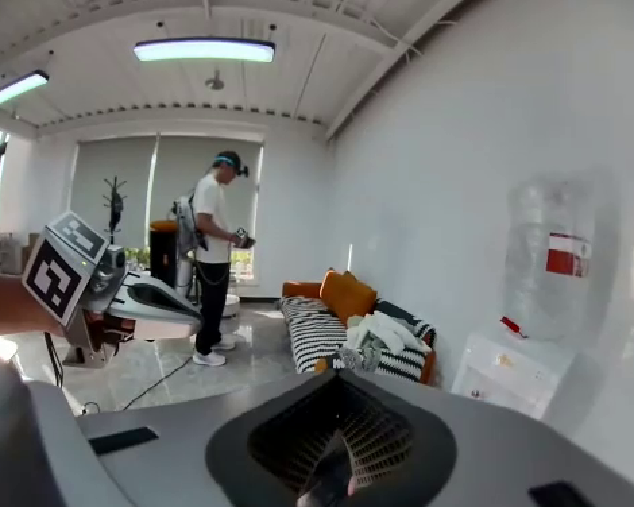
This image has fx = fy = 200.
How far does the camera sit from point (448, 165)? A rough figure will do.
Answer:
92 cm
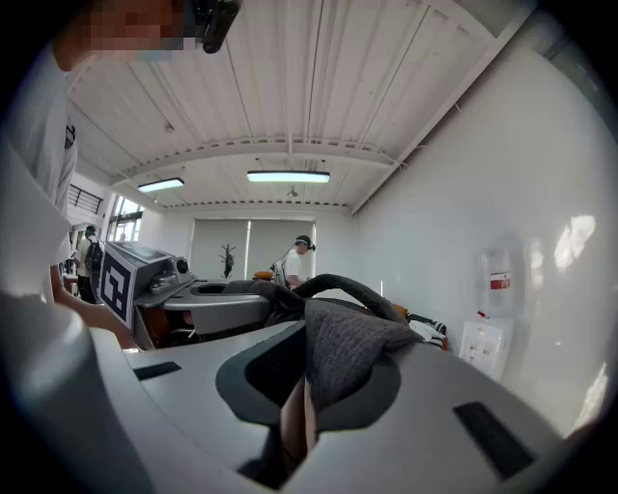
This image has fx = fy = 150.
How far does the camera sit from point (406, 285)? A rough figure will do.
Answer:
168 cm
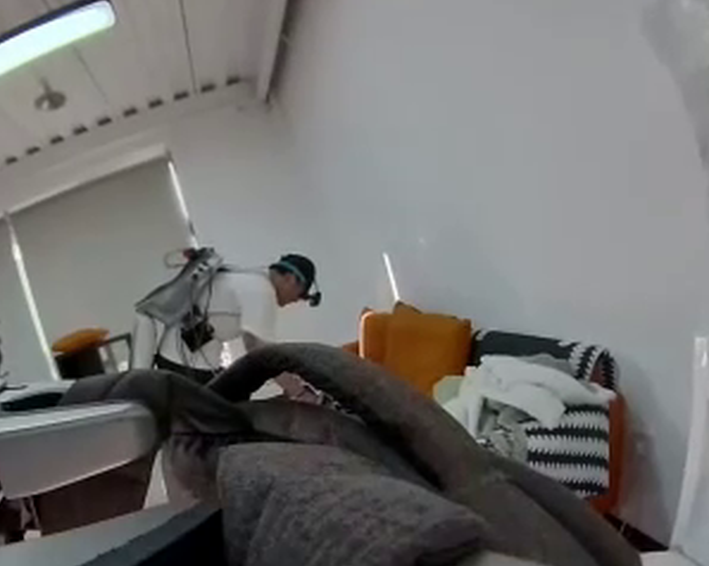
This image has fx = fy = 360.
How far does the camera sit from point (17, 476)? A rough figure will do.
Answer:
9 cm
